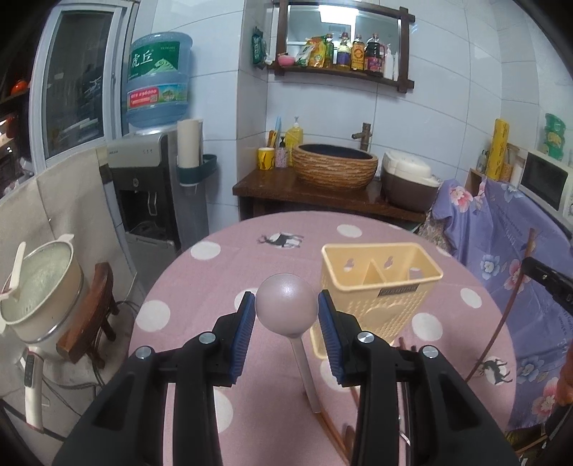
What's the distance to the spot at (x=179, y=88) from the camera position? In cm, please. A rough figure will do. 59 cm.
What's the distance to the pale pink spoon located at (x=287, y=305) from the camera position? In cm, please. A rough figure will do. 11 cm.
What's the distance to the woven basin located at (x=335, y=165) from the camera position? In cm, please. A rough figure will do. 76 cm.
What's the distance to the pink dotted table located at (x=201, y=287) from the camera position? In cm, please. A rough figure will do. 39 cm.
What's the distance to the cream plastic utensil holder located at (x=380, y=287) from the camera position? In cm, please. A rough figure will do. 20 cm.
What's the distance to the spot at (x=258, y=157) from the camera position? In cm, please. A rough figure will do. 106 cm.
